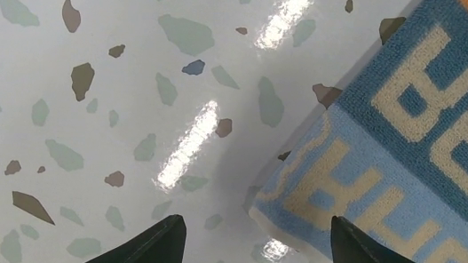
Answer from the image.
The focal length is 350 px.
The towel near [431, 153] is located 9.1 cm from the end effector's fingertips.
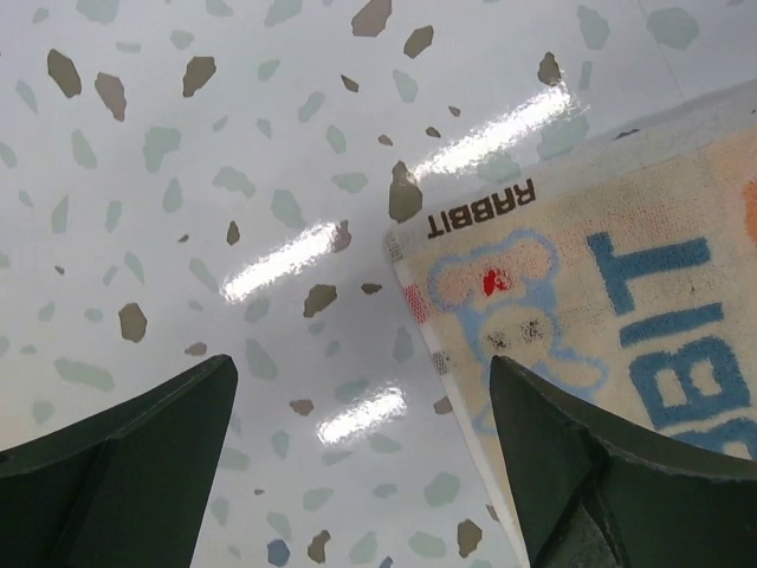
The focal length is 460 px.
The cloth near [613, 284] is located 11.4 cm from the end effector's fingertips.
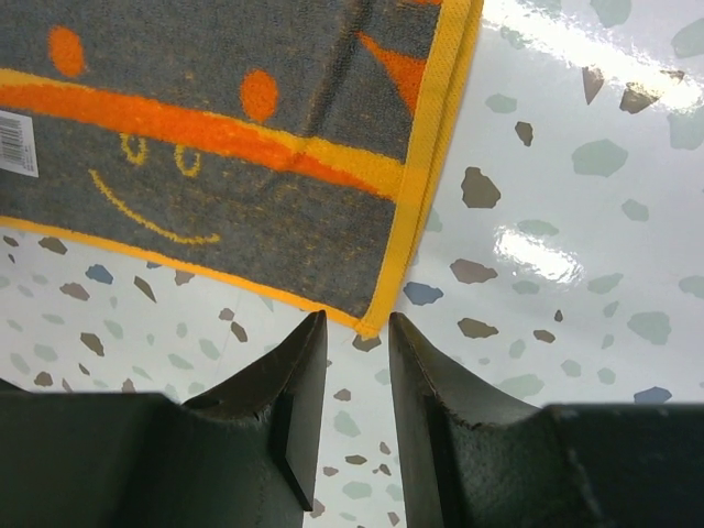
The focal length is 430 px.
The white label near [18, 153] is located 21.0 cm from the end effector's fingertips.
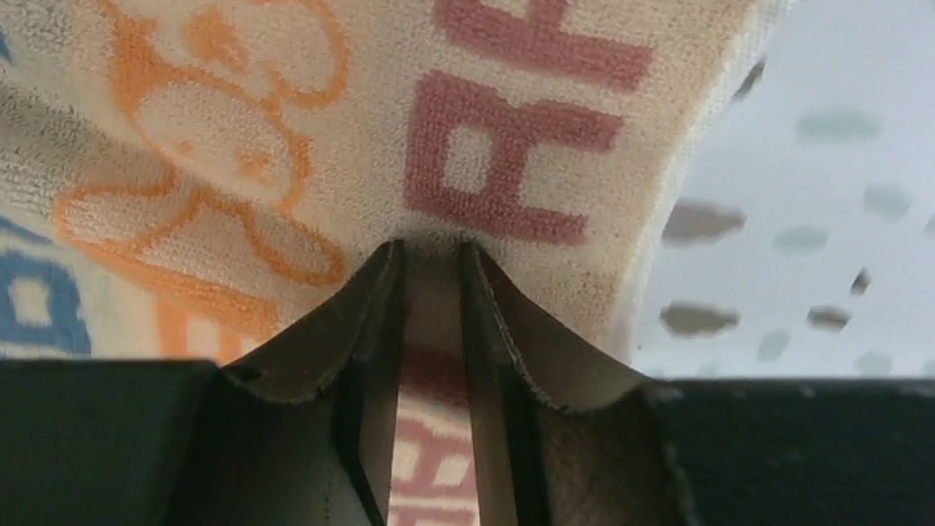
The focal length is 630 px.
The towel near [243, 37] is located 6.4 cm from the end effector's fingertips.
